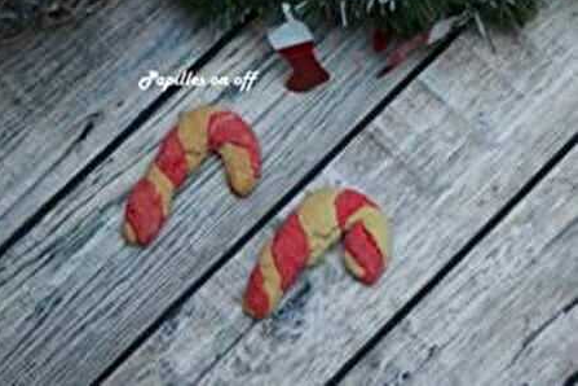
spatial distance the point at 212,12 to the red and white stocking seen at 298,53 (cm): 5.0
measured depth of the red and white stocking seen at 298,53 (cm): 107.5
camera range to the candy cane cookie seen at 314,244 (cm): 104.9
the point at 414,70 camera distance (cm): 109.0
camera depth of the point at 212,12 (cm): 106.3
camera depth of the point at 109,206 (cm): 107.0
